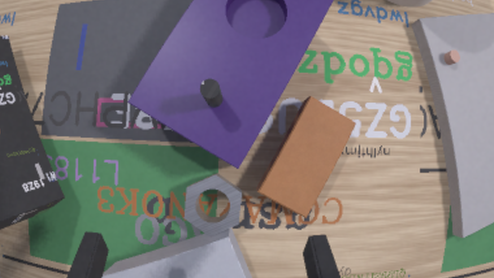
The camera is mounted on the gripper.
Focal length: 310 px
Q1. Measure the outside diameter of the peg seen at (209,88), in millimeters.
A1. approx. 8 mm

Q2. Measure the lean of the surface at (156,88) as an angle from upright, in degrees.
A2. approx. 90 deg

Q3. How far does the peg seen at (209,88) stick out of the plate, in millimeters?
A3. approx. 25 mm

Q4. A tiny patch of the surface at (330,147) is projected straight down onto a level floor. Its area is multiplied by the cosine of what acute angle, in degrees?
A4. approx. 0 deg

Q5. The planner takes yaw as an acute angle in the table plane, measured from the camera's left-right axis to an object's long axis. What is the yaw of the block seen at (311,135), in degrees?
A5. approx. 61 deg

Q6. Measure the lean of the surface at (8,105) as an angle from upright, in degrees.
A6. approx. 28 deg

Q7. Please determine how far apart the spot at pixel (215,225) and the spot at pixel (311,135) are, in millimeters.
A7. approx. 76 mm

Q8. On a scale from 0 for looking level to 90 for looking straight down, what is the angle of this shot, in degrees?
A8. approx. 87 deg

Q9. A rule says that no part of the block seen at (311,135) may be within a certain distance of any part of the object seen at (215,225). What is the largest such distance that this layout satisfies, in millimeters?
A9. approx. 9 mm

